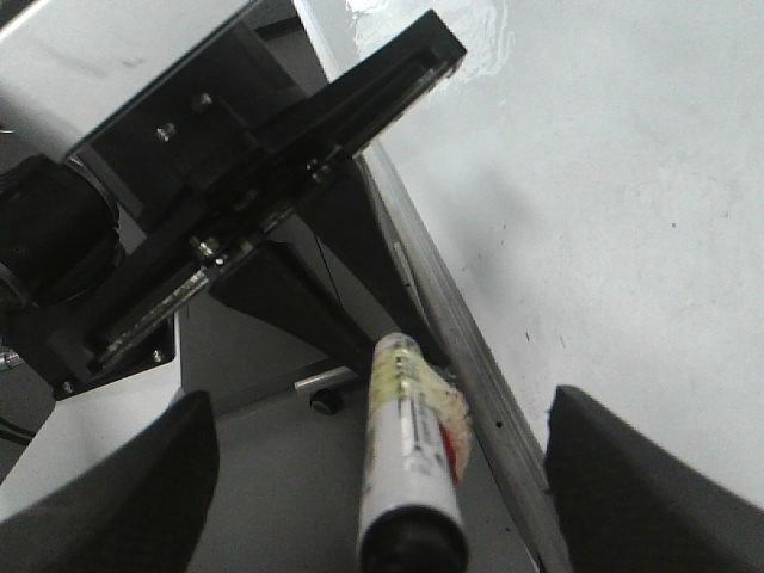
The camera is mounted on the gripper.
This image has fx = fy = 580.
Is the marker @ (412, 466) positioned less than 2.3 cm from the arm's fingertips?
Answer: No.
